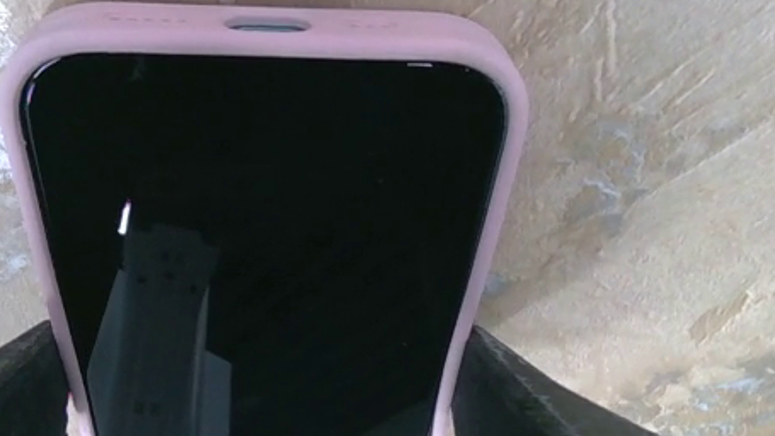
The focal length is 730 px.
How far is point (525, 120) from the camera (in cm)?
10.7
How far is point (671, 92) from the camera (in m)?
0.114
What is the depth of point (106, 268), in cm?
12.0
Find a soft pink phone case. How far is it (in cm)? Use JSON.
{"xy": [92, 28], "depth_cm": 9.8}
